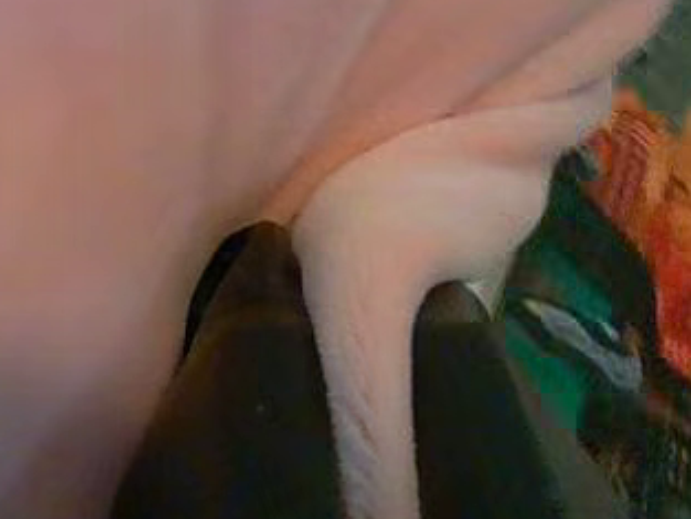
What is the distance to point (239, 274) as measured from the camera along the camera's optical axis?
0.254ft

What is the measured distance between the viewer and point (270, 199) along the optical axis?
0.275 feet

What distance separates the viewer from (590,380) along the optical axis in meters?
0.174

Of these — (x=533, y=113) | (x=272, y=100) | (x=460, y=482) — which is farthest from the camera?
(x=533, y=113)

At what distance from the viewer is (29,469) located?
0.067m

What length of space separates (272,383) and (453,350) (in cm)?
1.5

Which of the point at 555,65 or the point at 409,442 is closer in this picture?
the point at 409,442

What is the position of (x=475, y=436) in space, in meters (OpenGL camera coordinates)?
(0.009, -0.012, -0.064)

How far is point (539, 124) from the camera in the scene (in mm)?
108

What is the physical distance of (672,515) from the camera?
0.551 feet

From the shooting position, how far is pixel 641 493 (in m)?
0.168

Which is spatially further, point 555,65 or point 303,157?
point 555,65

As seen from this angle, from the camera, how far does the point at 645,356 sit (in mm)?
180

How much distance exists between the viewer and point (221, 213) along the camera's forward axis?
0.082 metres

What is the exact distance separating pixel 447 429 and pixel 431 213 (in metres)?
0.028

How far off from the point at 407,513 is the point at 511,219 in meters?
0.042

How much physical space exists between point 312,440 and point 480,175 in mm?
42

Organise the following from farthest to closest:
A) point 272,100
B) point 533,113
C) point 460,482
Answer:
point 533,113, point 272,100, point 460,482

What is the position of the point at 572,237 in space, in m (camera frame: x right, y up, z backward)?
(0.045, 0.004, -0.183)

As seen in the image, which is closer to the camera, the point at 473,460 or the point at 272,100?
the point at 473,460

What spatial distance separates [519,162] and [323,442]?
5.1 centimetres

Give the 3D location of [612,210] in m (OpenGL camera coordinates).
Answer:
(0.054, 0.010, -0.190)
